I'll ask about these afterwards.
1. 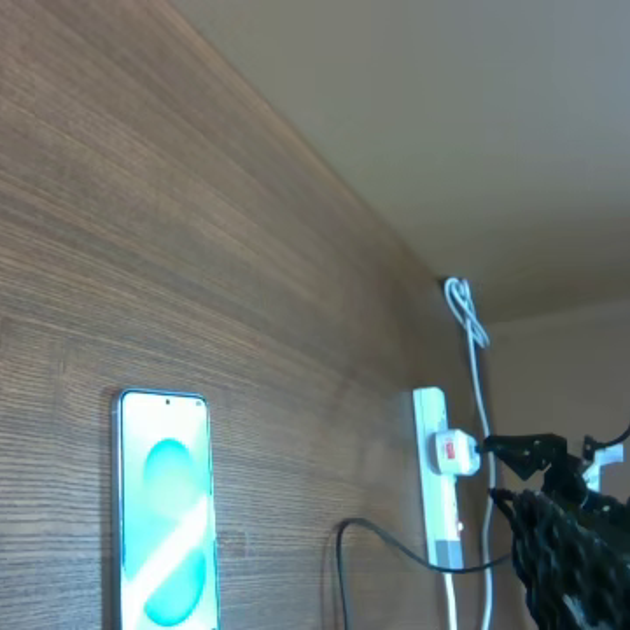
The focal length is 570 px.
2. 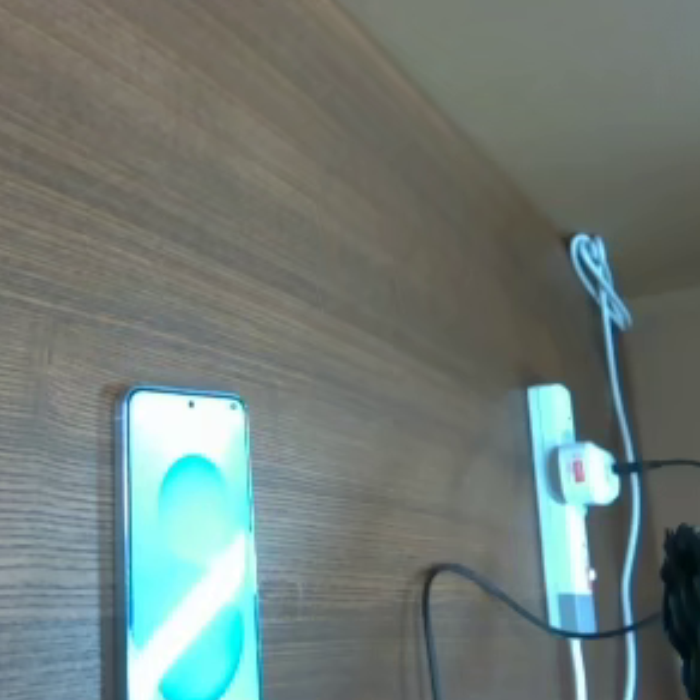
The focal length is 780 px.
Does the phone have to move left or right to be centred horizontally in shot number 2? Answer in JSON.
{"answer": "right"}
